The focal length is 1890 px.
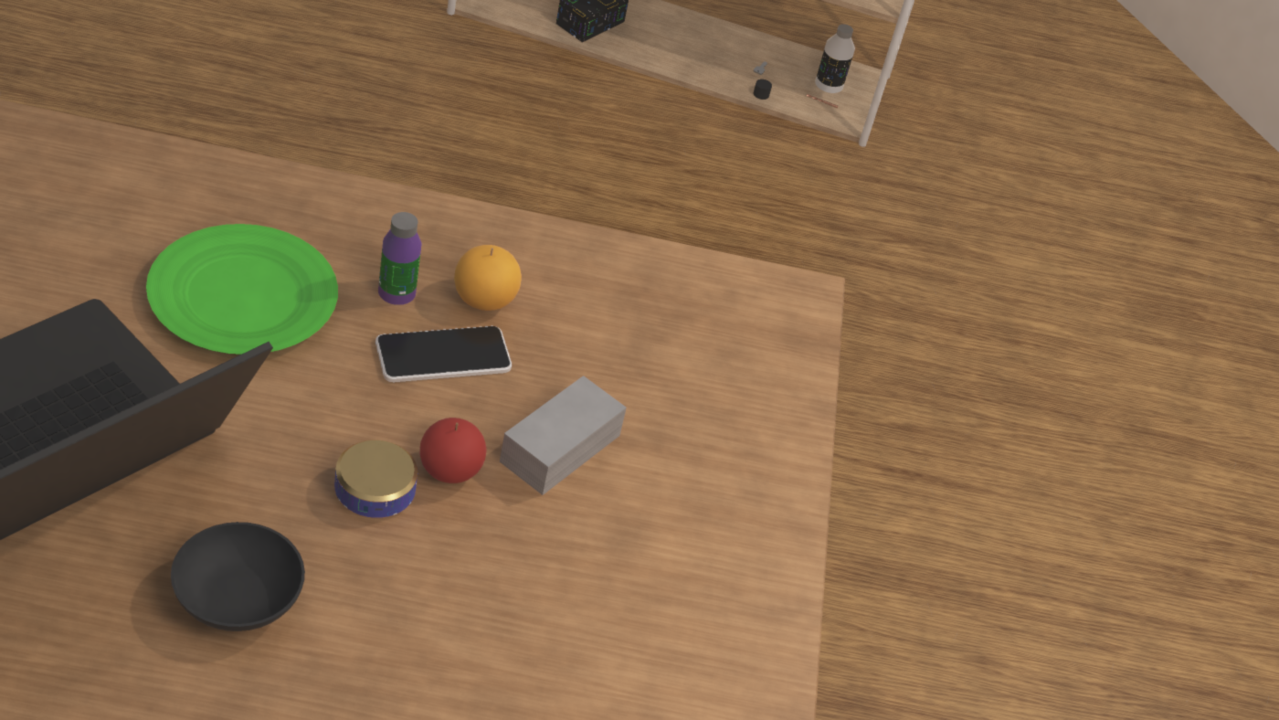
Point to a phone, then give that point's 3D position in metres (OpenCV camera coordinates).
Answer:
[442,354], at (-0.223, -0.007, 2.136)

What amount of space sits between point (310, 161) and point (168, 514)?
148.2 cm

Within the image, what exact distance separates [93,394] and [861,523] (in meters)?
1.33

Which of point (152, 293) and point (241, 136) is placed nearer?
point (152, 293)

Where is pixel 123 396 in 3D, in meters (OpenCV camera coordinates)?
(-0.549, 0.038, 2.008)

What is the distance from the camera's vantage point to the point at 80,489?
74.09 inches

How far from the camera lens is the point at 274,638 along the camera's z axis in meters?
1.84

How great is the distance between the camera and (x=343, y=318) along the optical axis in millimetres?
2160

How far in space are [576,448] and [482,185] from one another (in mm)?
1396

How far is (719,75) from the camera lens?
3.67 meters

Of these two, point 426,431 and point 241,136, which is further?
point 241,136

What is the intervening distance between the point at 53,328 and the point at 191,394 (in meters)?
0.34

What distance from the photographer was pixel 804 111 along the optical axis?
3.64 meters

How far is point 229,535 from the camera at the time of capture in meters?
1.89

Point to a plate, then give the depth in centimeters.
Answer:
(241,288), 216.1 centimeters

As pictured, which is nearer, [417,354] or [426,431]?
[426,431]

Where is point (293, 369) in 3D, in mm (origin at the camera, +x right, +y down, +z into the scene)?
(-383, 11, 2092)

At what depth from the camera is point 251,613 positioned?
1.85 meters

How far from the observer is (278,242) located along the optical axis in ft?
7.26
